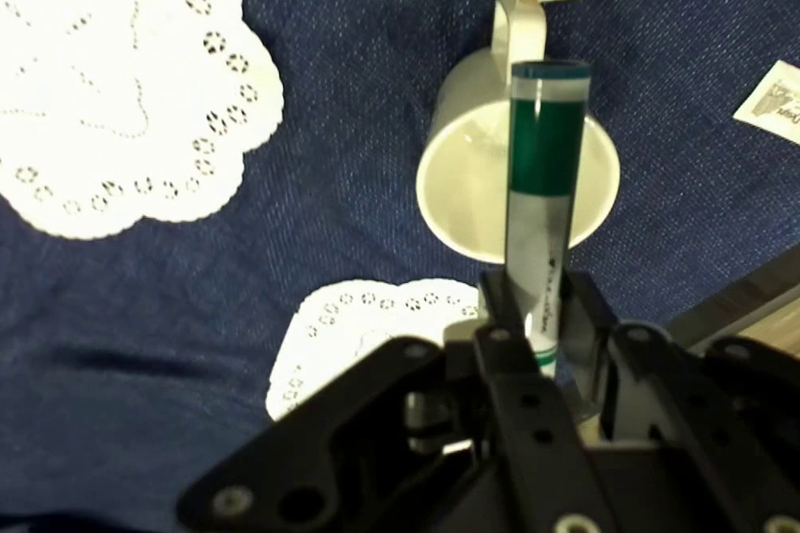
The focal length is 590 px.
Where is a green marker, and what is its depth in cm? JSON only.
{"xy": [547, 82], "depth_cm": 14.2}
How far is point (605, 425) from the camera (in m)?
0.130
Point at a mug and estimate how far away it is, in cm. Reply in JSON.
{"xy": [462, 169], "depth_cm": 29.1}
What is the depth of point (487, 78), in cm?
28.5
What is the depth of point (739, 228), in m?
0.412
